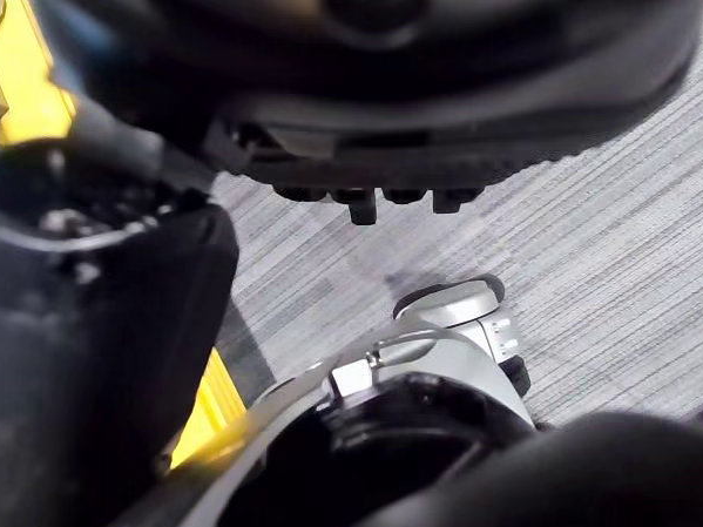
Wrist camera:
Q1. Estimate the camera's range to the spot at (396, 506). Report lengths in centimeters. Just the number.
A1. 6.2

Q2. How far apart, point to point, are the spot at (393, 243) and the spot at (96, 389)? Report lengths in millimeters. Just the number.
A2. 612

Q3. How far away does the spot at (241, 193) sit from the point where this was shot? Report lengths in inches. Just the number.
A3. 28.7

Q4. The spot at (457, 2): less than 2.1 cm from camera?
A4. no

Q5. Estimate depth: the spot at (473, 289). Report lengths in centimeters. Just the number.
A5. 60.7

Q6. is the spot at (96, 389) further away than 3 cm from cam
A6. yes

